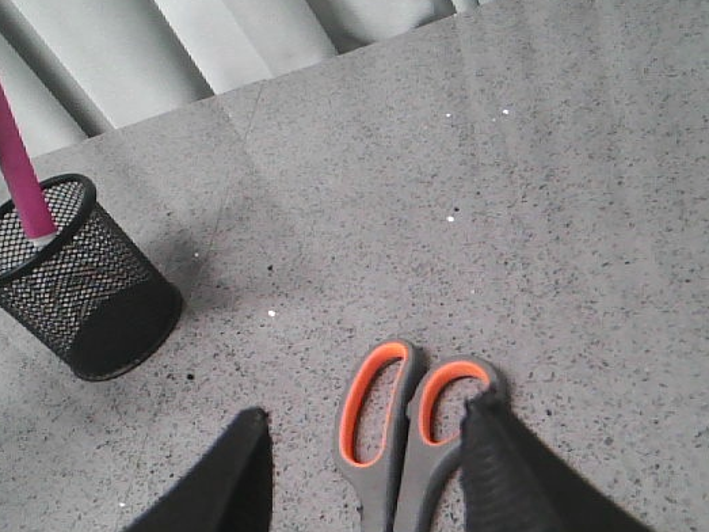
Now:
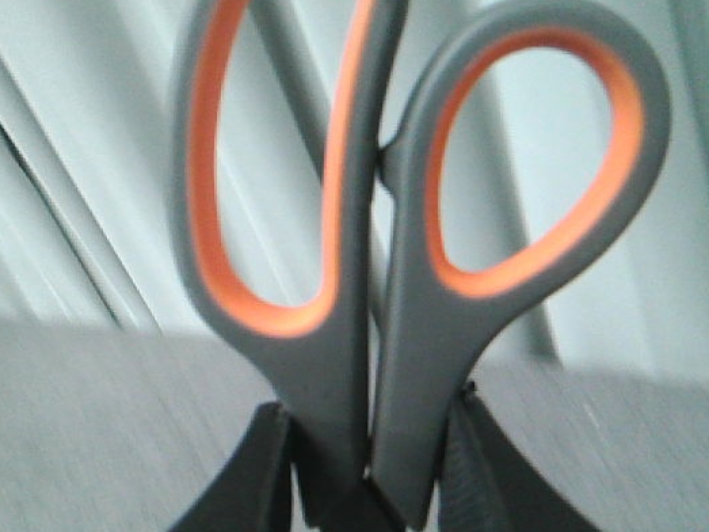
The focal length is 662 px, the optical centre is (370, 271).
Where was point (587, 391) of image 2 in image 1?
[231, 107]
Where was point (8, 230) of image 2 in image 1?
out of view
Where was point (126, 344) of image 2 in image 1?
out of view
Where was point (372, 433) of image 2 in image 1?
moved
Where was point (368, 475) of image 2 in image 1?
moved
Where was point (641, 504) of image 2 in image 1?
[257, 148]
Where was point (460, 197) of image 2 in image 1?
out of view
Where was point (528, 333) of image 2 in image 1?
[191, 89]
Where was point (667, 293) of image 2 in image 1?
[252, 10]
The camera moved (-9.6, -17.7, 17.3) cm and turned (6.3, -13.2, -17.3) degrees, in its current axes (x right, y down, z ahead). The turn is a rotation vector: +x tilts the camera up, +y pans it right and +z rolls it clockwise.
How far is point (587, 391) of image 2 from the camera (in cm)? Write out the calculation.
In image 1: (231, 107)
Lens distortion: small
With the camera's turn undone = (231, 107) rotated by (-6.3, 13.2, 17.3) degrees = (427, 173)
Shift in y = 173 − 391 = -218 px
Pixels from centre = 173 − 271 = -98 px
Depth = (focal length × move down − pixels from centre × move ahead) ÷ shift = (662 × (-17.7) − (-98) × 17.3) ÷ (-218) = (-11717.4 − (-1695.4)) ÷ (-218) = -10022 ÷ (-218) = 46.0 cm
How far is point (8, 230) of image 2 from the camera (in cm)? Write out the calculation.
In image 1: out of view, so can't triangulate
Estimated depth ≈ 73.9 cm
